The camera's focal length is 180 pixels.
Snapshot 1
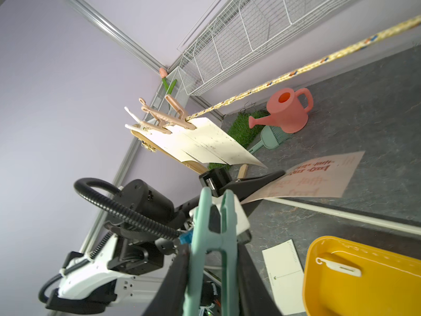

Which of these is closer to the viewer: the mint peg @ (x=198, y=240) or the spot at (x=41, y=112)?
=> The mint peg @ (x=198, y=240), it seems.
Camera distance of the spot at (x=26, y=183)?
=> It's about 59.6 cm away.
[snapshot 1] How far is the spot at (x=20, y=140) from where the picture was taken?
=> I'd say 59.4 cm.
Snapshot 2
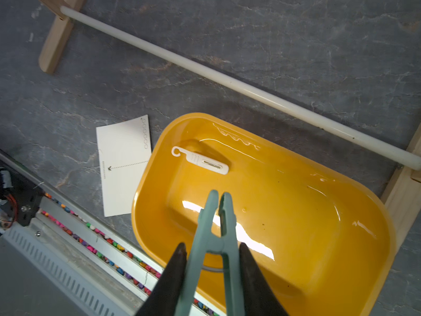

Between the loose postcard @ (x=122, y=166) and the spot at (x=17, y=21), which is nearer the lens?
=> The loose postcard @ (x=122, y=166) is nearer the lens.
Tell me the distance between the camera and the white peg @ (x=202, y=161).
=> 23.4 cm or so.
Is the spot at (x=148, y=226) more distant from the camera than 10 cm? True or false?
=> true
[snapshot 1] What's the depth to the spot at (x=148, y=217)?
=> Close to 19.2 cm.
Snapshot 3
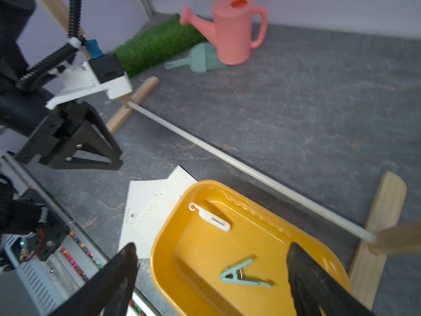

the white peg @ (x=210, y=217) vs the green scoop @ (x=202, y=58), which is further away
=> That's the green scoop.
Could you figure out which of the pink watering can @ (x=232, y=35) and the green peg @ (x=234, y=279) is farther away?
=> My answer is the pink watering can.
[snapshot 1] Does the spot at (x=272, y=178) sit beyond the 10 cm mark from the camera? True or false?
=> true
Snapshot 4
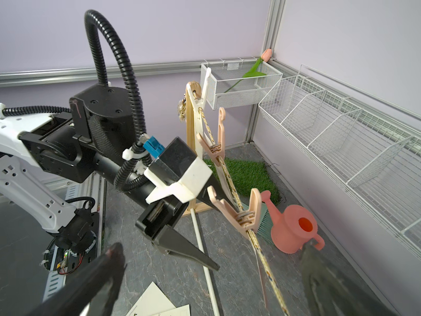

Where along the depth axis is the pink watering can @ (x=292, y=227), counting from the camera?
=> Somewhere near 49.5 cm.
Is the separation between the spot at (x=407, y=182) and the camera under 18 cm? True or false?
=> false
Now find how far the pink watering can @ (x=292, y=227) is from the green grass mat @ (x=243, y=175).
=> About 27.2 cm apart.
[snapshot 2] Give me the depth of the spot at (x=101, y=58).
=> Roughly 31.5 cm.
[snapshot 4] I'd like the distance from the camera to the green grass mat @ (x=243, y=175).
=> Roughly 72.6 cm.
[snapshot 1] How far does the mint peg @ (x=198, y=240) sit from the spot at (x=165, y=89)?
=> Around 89.1 cm.
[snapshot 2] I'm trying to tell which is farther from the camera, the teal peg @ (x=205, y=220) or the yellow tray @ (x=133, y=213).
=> The yellow tray is further.
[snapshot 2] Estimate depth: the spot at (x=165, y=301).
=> Estimated at 6.3 cm.
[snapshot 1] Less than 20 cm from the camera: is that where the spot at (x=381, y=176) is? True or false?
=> false
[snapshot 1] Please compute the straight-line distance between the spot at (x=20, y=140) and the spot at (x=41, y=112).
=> 10.9 cm or so.
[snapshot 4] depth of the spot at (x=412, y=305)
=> Around 44.7 cm.
